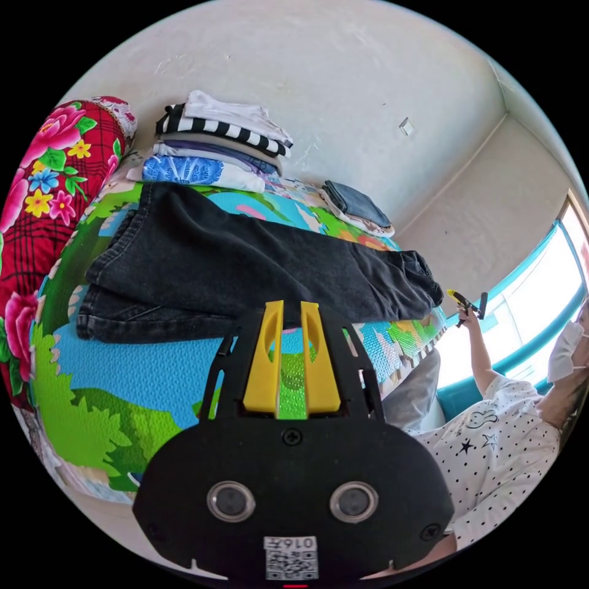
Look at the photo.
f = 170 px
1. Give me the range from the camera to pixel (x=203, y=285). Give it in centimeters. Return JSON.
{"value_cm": 26.8}
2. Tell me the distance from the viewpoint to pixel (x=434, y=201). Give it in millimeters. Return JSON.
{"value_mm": 1513}
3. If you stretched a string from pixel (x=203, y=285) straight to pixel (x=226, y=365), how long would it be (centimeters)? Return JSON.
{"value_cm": 23.8}
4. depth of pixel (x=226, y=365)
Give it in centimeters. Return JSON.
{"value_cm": 7.4}
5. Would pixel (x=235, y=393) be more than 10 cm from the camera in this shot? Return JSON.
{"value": false}
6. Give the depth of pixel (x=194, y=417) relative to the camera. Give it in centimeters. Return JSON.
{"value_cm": 16.6}
